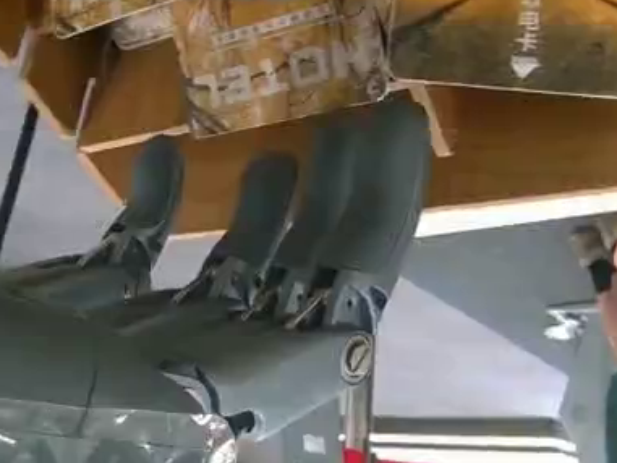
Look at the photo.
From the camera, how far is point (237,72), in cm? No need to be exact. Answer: 17 centimeters
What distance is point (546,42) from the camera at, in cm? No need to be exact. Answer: 13 centimeters
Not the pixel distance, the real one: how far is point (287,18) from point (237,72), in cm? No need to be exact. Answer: 2 centimeters
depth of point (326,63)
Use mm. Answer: 156 millimeters
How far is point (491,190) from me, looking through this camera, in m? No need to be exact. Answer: 0.16 meters
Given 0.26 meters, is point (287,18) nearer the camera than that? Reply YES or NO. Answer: YES
